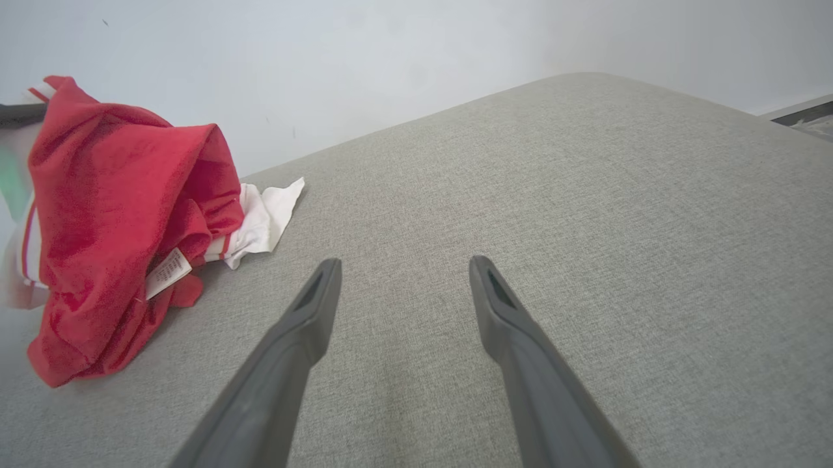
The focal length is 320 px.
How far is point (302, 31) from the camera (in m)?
0.502
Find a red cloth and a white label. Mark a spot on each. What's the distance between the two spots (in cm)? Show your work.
Red cloth: at (134, 176), depth ≈ 19.5 cm
White label: at (169, 272), depth ≈ 20.6 cm
Offset in the image plane ≈ 6.4 cm
Depth offset = 20.6 - 19.5 = 1.1 cm
Distance = √(offset in the image plane² + depth offset²) = √(6.4² + 1.1²) = 6.5 cm
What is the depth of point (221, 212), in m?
0.247
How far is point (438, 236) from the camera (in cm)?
21.8
